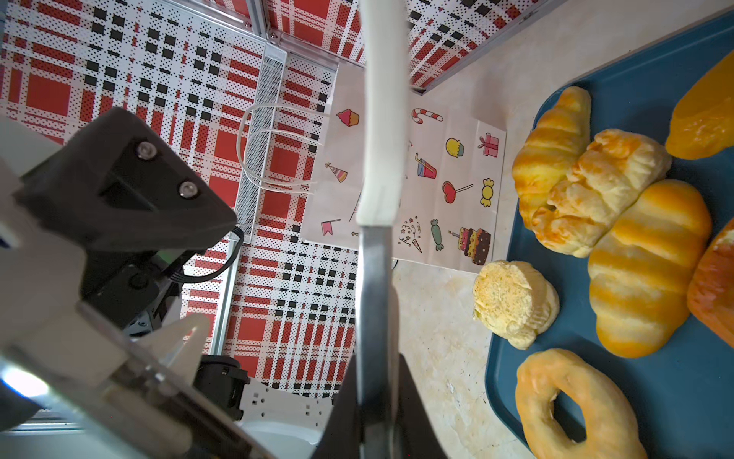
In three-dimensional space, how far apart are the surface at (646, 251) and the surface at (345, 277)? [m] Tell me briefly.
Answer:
Taking depth into account, the surface at (646, 251) and the surface at (345, 277) are 0.725 m apart.
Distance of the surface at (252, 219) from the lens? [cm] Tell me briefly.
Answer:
Seen from the camera, the surface at (252, 219) lies at a depth of 72.5 cm.
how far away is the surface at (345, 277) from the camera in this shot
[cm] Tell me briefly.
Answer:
Along the camera's viewing axis, the surface at (345, 277) is 83.8 cm out.
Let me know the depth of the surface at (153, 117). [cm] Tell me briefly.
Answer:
The range from the camera to the surface at (153, 117) is 63.8 cm.
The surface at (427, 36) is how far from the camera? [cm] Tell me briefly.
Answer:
Relative to the camera, the surface at (427, 36) sits at a depth of 57.0 cm.
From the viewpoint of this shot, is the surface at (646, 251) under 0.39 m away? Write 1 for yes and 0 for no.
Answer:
1
